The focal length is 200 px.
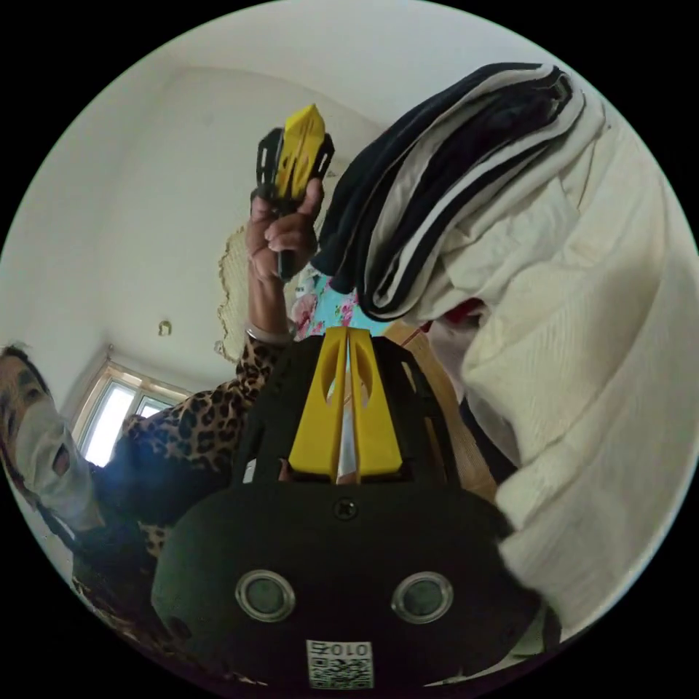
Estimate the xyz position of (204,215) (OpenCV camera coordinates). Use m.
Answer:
(-1.345, -1.300, 1.293)

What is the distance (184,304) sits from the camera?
1.739 m

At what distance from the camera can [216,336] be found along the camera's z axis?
200.9cm

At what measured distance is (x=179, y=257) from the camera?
1.447 metres

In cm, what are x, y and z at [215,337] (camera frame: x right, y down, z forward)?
(-154.5, -23.0, 201.9)

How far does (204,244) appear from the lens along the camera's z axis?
1454 mm

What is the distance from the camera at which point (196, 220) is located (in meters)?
1.299

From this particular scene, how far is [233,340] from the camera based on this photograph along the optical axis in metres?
2.036

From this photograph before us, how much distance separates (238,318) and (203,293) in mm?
476

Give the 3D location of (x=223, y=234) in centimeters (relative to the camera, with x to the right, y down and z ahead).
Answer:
(-117.3, -112.1, 144.6)

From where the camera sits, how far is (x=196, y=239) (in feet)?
4.610

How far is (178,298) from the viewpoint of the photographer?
5.528 ft

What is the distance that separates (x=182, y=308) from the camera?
1.755 metres
